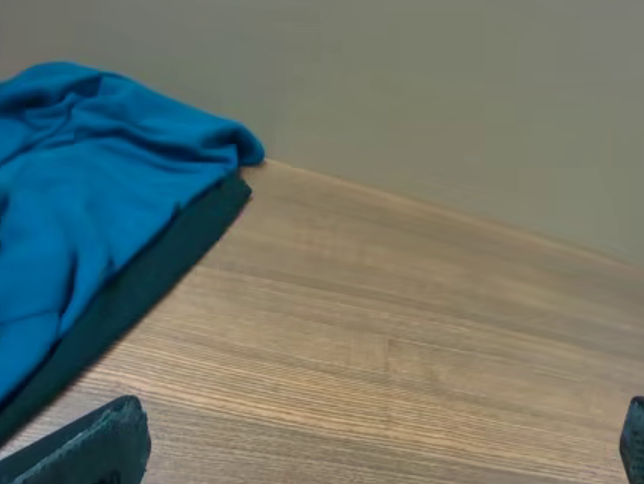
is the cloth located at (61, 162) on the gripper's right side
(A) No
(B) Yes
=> A
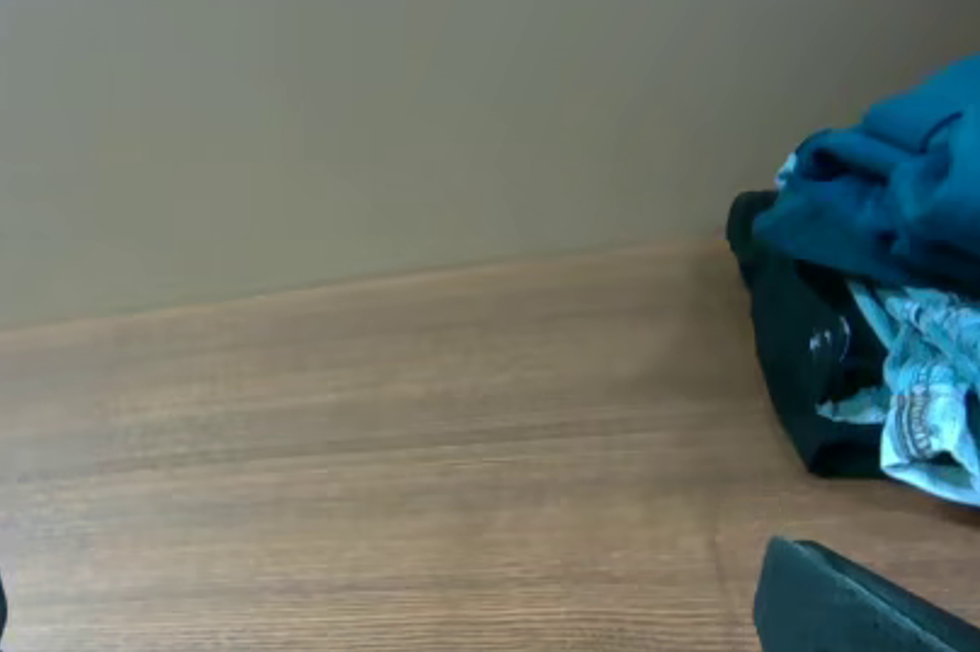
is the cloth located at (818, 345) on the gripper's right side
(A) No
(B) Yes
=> B
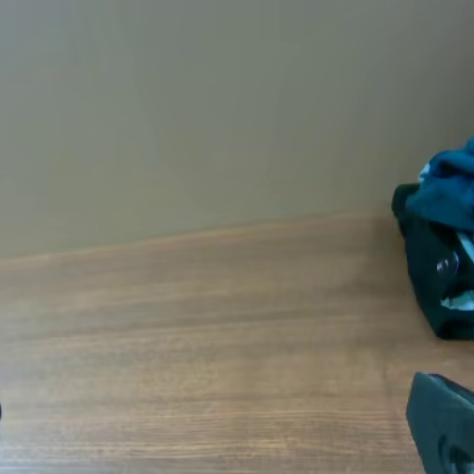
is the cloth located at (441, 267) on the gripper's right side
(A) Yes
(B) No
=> A
